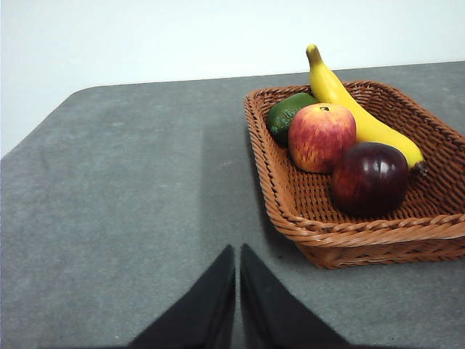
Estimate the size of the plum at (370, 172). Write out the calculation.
Actual size: about 6.3 cm
Edges: (366, 216), (374, 142)
Apparent size = sqrt((374 - 366)^2 + (216 - 142)^2) = 74 px
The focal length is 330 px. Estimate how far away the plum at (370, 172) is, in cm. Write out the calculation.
Depth = focal length * actual size / apparent size = 330 * 6.3 / 74 = 28.1 cm
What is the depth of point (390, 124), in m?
0.404
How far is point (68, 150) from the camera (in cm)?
45.3
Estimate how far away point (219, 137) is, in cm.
46.9
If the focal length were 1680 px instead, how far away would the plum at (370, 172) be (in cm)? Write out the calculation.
Depth = focal length * actual size / apparent size = 1680 * 6.3 / 74 = 143.0 cm
